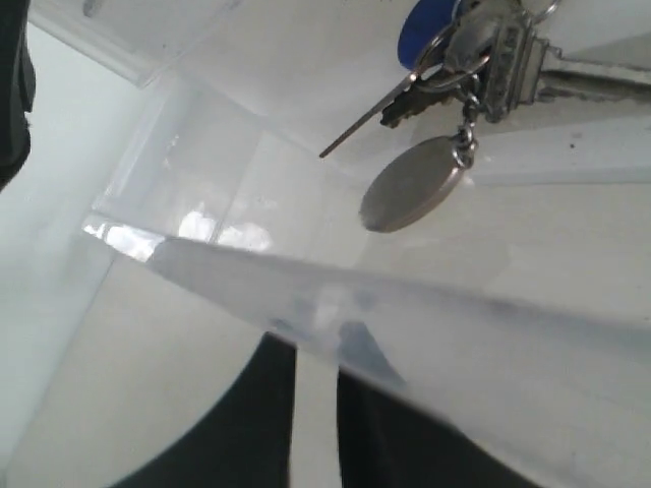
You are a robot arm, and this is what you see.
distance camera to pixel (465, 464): 65 mm.
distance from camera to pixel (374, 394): 85 mm.
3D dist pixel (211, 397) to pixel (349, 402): 257 mm.
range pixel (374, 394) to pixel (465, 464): 22 mm.
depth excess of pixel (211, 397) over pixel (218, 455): 260 mm.
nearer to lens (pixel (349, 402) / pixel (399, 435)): Pixel (399, 435).
